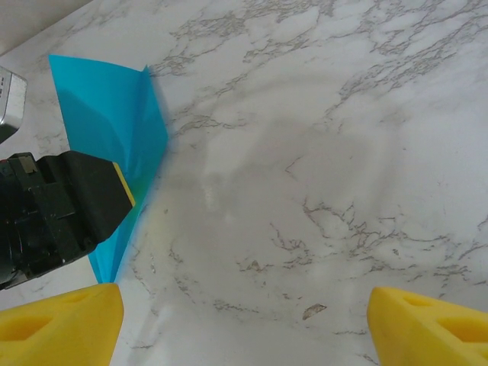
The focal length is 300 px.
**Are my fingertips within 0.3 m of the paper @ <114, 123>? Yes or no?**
Yes.

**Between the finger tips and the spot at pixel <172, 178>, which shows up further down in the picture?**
The finger tips.

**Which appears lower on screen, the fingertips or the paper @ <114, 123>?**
The fingertips.

